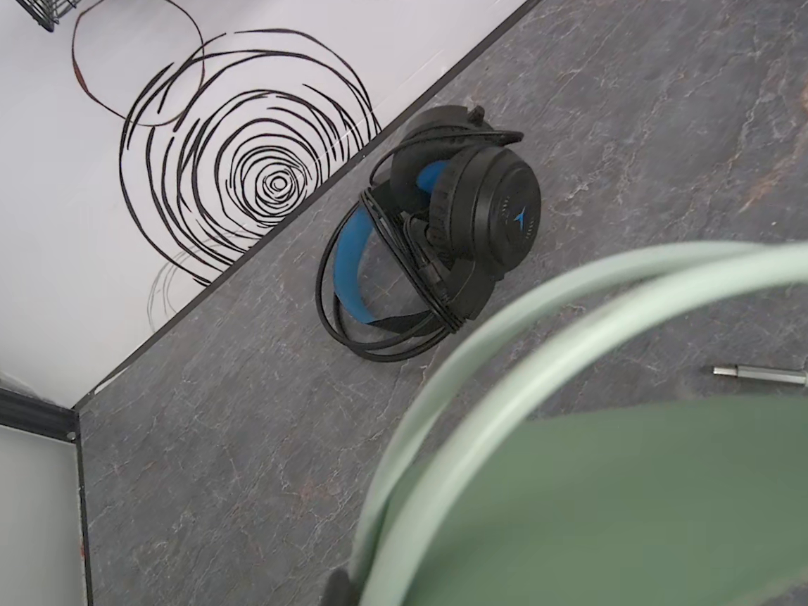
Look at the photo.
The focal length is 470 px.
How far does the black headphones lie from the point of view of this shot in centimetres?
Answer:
35.6cm
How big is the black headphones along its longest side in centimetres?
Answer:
23.8cm
